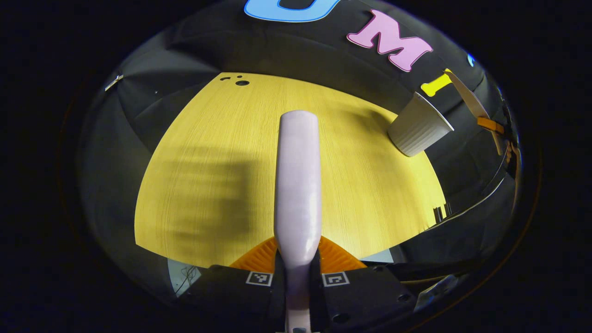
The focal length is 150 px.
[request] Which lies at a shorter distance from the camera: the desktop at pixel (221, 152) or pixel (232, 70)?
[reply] desktop at pixel (221, 152)
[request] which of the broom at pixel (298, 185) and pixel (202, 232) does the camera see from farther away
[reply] pixel (202, 232)
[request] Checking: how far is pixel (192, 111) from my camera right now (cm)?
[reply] 31.7
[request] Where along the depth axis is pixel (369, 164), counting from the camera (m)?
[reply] 0.370
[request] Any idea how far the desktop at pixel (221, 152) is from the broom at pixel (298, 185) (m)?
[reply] 0.232
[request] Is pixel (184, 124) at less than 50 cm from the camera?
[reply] yes
